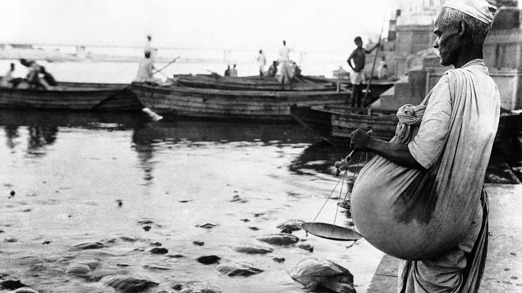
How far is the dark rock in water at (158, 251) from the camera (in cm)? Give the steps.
Edge pixels: (149, 251), (168, 250)
Real span ≈ 20.0 cm
Apparent span = √((168 - 149)² + (251 - 250)²) = 19 px
Focal length ≈ 580 px
Distance from the camera = focal length × real span / apparent span = 580 × 20.0 / 19 = 610.5 cm
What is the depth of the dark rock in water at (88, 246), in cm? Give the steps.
Edge pixels: (71, 247), (104, 245)
Real span ≈ 35.9 cm
Apparent span = √((104 - 71)² + (247 - 245)²) = 33 px
Distance from the camera = focal length × real span / apparent span = 580 × 35.9 / 33 = 631.0 cm
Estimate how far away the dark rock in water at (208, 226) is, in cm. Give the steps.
Edge pixels: (194, 225), (218, 225)
Real span ≈ 28.6 cm
Apparent span = 218 - 194 = 24 px
Distance from the camera = focal length × real span / apparent span = 580 × 28.6 / 24 = 691.2 cm
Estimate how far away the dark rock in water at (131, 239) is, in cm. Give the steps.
Edge pixels: (119, 237), (143, 240)
Real span ≈ 27.8 cm
Apparent span = √((143 - 119)² + (240 - 237)²) = 24 px
Distance from the camera = focal length × real span / apparent span = 580 × 27.8 / 24 = 671.8 cm
